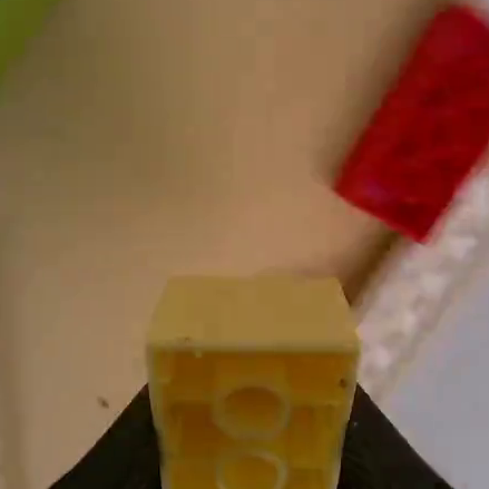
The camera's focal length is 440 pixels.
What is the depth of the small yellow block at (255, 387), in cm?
6.7
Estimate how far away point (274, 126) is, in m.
0.13
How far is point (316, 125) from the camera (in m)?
0.13
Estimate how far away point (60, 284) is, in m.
0.14
